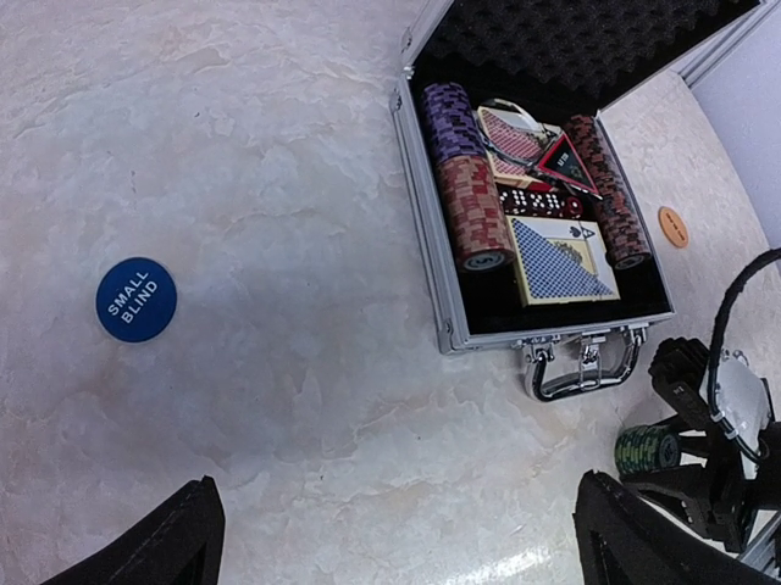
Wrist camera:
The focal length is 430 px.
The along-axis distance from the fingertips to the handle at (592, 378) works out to 15.6 centimeters.
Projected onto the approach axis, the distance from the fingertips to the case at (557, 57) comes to 28.9 centimeters.
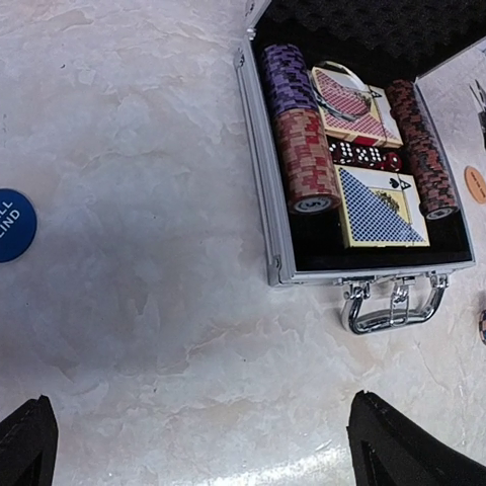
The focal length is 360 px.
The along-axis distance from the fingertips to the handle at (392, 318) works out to 12.7 centimeters.
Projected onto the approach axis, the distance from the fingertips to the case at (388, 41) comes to 26.6 centimeters.
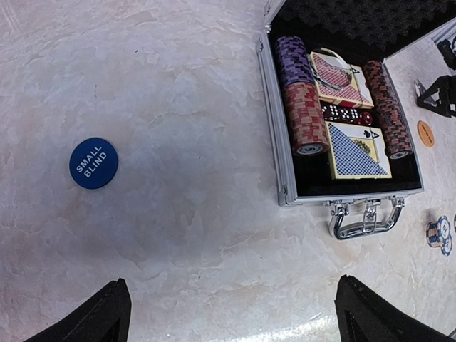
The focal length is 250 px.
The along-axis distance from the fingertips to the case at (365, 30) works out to 26.0 centimeters.
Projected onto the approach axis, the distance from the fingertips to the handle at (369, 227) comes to 12.8 centimeters.
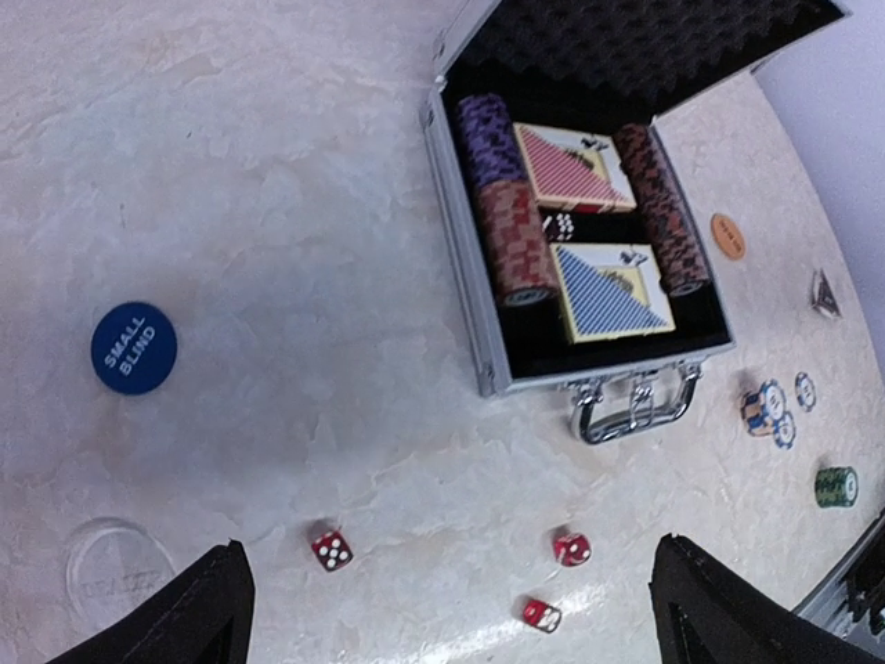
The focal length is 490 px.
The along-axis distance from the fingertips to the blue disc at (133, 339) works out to 13.2 centimeters.
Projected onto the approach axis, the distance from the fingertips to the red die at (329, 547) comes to 8.6 centimeters.
